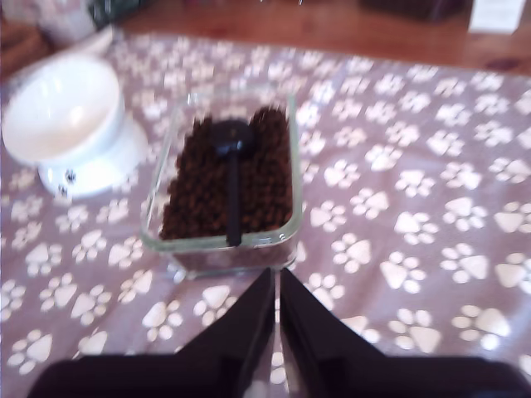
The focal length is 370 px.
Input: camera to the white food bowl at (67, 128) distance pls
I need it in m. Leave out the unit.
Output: 0.390
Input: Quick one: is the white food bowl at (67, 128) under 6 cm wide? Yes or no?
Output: no
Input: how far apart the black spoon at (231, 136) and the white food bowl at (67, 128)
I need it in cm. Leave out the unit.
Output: 18.8
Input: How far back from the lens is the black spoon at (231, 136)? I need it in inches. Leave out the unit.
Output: 12.8
